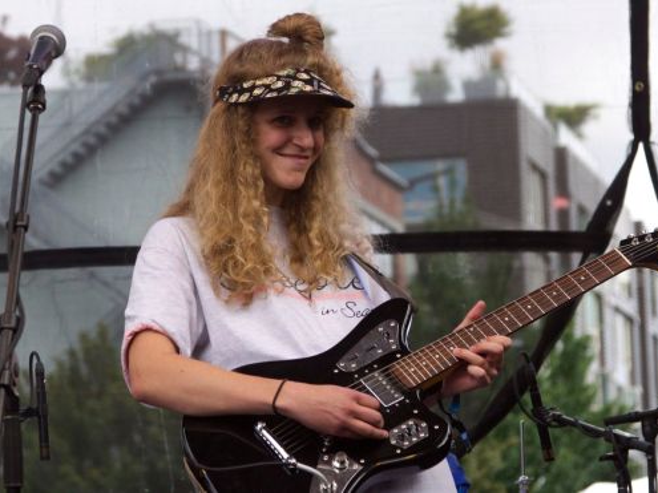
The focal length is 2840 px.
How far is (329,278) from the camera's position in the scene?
239 inches

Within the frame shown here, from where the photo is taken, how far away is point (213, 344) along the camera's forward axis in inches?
230

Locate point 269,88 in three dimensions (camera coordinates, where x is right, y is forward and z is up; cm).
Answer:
(-13, 610, 34)

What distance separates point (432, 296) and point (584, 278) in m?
2.89

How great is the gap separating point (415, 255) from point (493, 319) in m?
3.11

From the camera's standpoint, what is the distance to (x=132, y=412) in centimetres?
909

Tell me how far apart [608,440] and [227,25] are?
2.66 meters

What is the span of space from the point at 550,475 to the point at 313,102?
11.8 feet

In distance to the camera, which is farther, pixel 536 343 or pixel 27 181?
pixel 536 343

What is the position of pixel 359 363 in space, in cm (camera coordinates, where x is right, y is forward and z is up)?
(6, 583, -24)

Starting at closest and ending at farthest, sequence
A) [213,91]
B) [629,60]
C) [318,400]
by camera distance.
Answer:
[318,400] < [213,91] < [629,60]

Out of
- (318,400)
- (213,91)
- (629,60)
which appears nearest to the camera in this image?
(318,400)

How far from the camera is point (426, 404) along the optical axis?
592 cm

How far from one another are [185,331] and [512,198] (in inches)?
142

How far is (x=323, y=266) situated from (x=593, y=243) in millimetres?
3112

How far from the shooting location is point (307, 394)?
5526mm

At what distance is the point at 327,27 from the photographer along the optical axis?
9.34m

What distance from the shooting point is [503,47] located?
9274 millimetres

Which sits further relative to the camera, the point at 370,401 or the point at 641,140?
the point at 641,140

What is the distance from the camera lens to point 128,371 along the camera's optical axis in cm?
577

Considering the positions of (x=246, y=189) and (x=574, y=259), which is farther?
(x=574, y=259)

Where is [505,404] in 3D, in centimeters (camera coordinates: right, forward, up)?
(56, 899, -50)

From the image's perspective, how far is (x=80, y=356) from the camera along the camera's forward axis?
906cm
